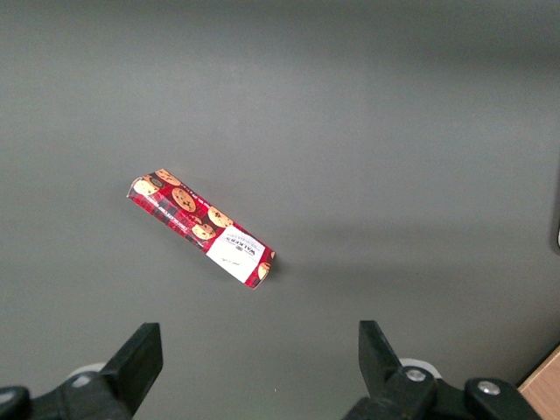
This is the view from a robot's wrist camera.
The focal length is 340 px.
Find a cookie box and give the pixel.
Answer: [202, 228]
